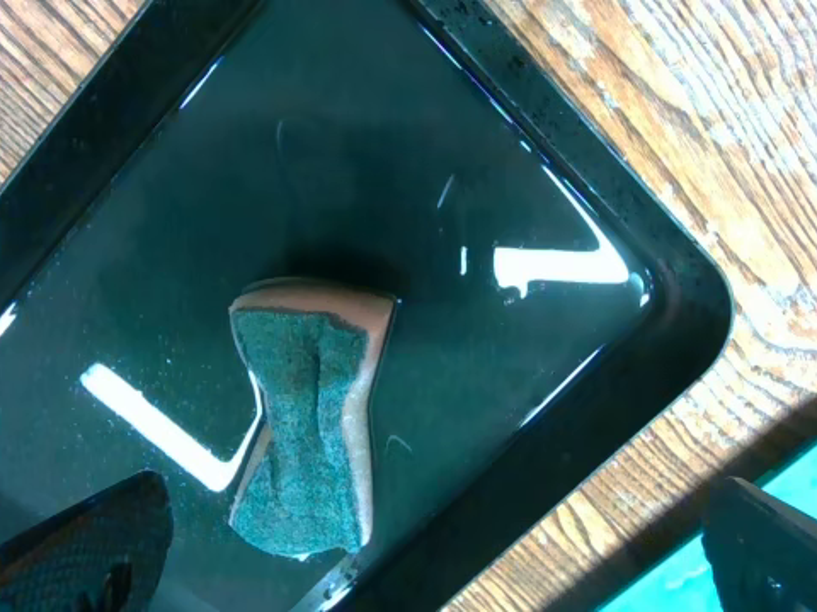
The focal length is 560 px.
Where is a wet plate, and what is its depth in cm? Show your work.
Location: (341, 141)
Edges: (69, 106), (481, 570)
Span in pixels = √((481 - 69)² + (570 - 106)²) = 621 px
Physical span ≈ 19.2 cm
Depth = focal length · physical span / span in pixels = 560 · 19.2 / 621 = 17.3 cm
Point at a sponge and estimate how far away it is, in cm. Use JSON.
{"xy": [310, 323], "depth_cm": 17.0}
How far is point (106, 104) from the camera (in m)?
0.153
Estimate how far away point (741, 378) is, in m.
0.223
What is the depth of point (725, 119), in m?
0.194
